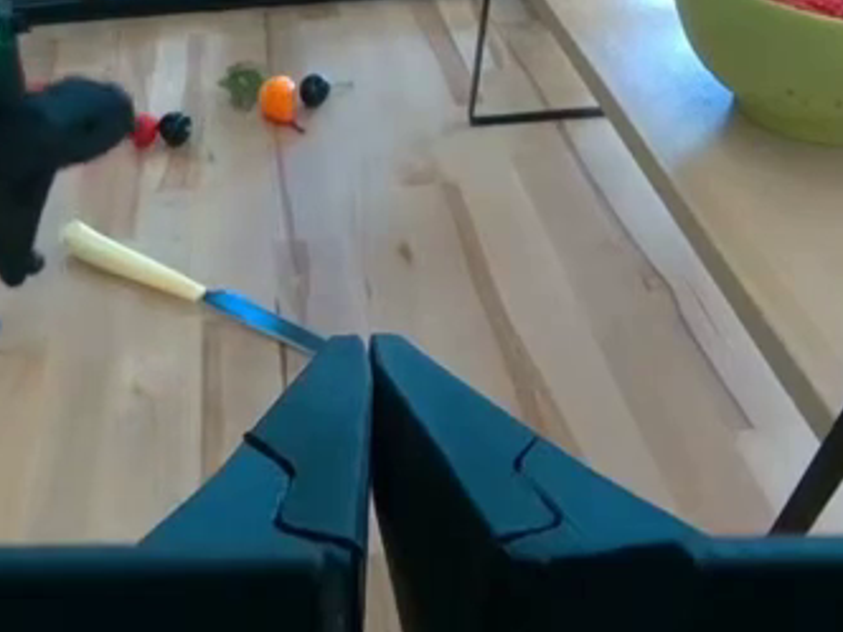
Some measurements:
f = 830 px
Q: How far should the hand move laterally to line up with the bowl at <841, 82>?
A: I'd say 17.8 centimetres right.
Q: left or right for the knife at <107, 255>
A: Should be left.
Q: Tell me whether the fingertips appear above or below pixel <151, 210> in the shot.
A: In the shot, the fingertips are below pixel <151, 210>.
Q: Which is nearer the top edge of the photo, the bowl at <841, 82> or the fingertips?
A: The bowl at <841, 82> is closer to the top edge than the fingertips.
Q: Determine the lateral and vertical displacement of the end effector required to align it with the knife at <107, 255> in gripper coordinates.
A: Shift 13.2 centimetres left and 13.2 centimetres down.
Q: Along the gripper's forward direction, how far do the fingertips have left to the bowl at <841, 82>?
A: 19.2 centimetres or so.
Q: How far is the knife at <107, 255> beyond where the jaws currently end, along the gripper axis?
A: Around 37.9 centimetres to go.
